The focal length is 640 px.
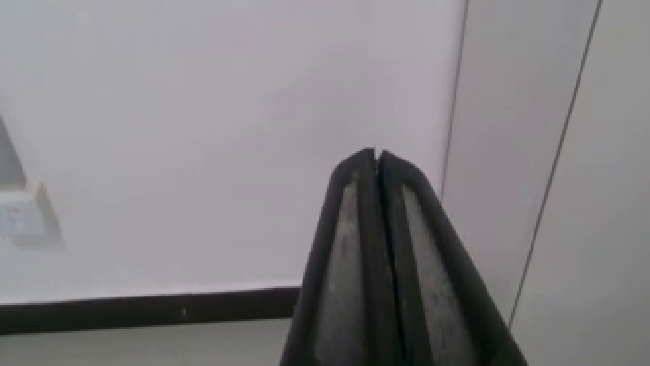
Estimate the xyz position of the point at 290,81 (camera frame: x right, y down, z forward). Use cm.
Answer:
(-3.7, -10.4, 65.8)

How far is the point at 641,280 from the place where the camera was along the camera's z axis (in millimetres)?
549

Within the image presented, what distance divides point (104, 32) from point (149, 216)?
0.753ft

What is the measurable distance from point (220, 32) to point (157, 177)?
0.188 metres

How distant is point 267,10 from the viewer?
2.006ft

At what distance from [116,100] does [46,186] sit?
0.144m

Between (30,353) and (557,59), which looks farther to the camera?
(30,353)

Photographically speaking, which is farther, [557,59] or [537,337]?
[537,337]

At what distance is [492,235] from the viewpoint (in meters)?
0.585

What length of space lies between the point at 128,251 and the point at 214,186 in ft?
0.482

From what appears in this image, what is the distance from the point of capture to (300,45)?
0.636 meters

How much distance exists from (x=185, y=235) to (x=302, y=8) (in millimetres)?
315

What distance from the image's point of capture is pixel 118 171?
0.704m

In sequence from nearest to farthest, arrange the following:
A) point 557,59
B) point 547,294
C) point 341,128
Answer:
point 557,59 < point 547,294 < point 341,128

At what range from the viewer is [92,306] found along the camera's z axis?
0.817 metres

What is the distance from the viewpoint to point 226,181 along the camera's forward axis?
72.5cm

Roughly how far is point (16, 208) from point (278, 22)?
1.161 feet

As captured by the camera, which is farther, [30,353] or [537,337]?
[30,353]

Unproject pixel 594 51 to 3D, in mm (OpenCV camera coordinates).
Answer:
(162, -79, 386)

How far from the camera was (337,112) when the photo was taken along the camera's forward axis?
68.4cm

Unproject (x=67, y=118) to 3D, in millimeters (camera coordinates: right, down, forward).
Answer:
(-268, -67, 658)

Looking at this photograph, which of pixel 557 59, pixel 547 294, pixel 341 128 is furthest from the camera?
pixel 341 128

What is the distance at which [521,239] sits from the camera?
509 mm
